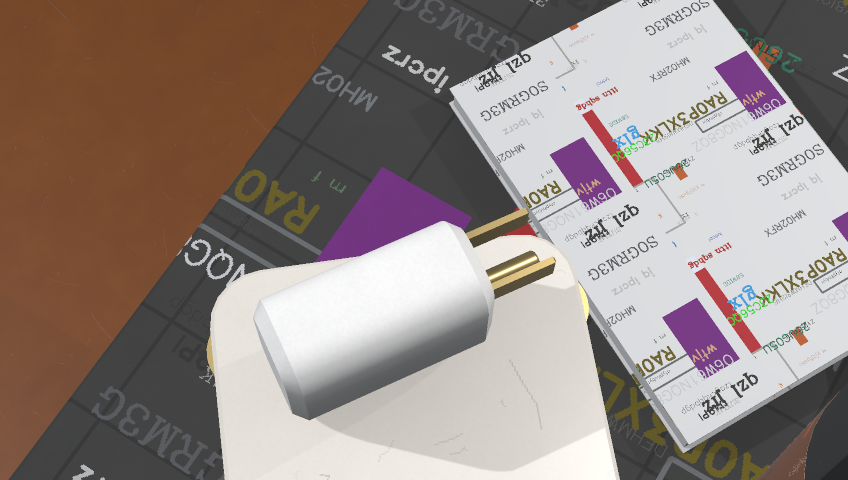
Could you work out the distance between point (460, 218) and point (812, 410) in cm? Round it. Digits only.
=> 18
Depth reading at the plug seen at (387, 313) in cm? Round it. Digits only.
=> 28
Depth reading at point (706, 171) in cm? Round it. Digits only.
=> 65
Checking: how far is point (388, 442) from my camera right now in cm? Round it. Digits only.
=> 30
